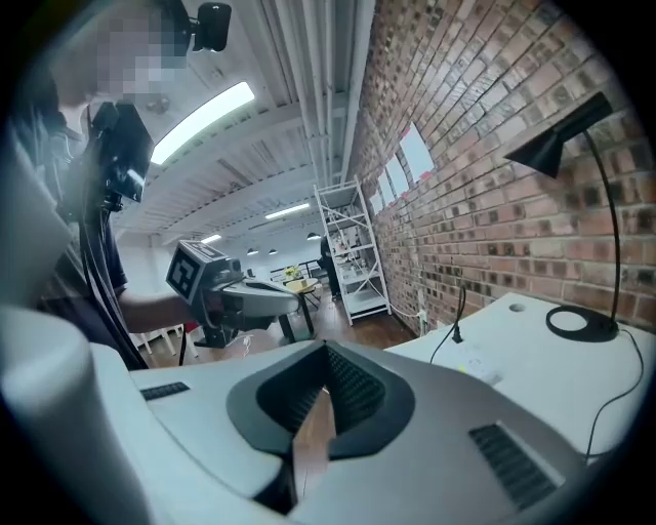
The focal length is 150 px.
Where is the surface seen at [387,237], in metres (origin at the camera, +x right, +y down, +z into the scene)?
(0.650, -0.247, 1.565)

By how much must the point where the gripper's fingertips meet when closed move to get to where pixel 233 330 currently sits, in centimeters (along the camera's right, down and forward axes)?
(-13.1, 5.1, 9.1)

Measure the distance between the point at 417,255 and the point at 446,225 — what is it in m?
0.411

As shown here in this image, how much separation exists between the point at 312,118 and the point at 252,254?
385.0 centimetres

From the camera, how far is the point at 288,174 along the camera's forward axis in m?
3.053

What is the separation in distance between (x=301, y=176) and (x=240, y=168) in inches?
49.38

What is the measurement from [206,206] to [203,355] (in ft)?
10.702

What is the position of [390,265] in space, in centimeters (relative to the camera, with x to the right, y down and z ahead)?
(72.9, 5.0, 170.4)

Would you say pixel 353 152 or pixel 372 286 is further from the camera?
pixel 372 286

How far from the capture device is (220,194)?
298.5cm

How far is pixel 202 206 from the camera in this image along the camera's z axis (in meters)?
3.127

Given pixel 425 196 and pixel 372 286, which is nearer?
pixel 425 196

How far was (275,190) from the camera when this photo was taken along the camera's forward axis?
3112 mm

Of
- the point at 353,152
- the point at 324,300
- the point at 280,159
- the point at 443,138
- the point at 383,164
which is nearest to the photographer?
the point at 443,138

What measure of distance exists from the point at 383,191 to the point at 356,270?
3.931ft

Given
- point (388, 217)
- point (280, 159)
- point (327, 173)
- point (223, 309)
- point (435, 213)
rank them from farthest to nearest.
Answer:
point (327, 173), point (280, 159), point (388, 217), point (435, 213), point (223, 309)

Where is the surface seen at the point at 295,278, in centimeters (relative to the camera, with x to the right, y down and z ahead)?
(-44.0, 25.3, 217.1)

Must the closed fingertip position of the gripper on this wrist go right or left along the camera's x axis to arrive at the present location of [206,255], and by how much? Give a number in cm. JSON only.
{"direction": "left", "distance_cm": 16.1}

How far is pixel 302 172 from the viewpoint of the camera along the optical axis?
3044 mm

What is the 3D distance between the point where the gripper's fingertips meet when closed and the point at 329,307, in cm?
301.4

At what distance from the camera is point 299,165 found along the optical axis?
2.962 metres

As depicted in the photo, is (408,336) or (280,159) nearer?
(408,336)

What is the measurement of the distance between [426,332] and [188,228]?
513.9 centimetres

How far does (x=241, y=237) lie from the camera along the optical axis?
424.6 cm

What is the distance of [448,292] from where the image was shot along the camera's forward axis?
766 millimetres

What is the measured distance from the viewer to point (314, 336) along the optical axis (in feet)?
6.468

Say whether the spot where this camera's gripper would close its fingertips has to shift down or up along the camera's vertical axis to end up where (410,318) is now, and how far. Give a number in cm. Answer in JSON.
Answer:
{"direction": "down", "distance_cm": 52.5}
